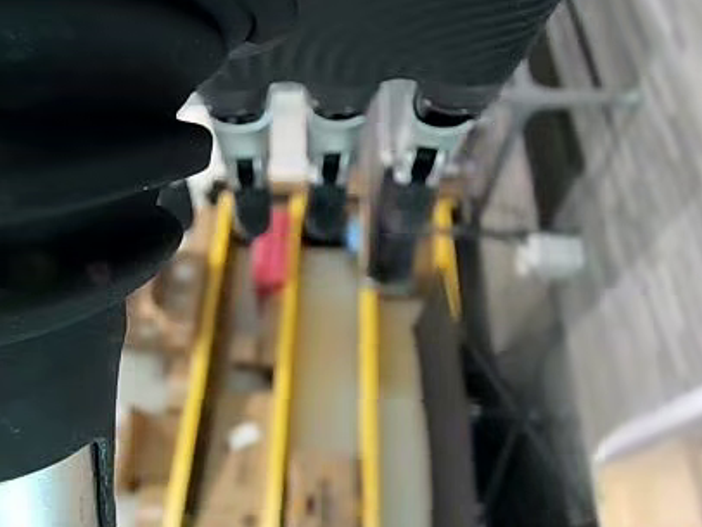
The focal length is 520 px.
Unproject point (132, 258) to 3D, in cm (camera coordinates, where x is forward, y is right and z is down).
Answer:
(7.5, -3.3, -0.1)

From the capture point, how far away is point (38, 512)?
0.362 feet

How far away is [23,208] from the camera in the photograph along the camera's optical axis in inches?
2.13

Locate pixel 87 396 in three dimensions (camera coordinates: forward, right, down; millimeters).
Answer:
(92, -50, 26)

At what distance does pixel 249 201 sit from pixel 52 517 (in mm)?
96

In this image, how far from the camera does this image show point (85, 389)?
0.291 ft

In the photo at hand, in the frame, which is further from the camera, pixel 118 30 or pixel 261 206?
pixel 261 206

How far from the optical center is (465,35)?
9.4 centimetres

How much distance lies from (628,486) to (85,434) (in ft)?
1.683

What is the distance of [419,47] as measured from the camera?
0.311 feet

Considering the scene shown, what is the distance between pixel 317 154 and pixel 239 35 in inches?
2.95

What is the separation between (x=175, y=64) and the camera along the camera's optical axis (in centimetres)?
6.5

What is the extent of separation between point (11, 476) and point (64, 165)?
81 mm

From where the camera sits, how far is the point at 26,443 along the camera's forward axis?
9.0 cm

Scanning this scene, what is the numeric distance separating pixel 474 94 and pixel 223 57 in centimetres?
5.9

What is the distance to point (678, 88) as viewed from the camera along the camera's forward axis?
131.6 cm

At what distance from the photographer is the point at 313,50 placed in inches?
3.59

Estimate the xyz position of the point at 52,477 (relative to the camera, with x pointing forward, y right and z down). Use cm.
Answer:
(10.8, -6.8, 4.9)

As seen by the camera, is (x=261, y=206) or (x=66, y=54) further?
(x=261, y=206)

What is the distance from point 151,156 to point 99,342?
0.120 ft

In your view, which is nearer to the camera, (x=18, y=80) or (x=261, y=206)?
(x=18, y=80)
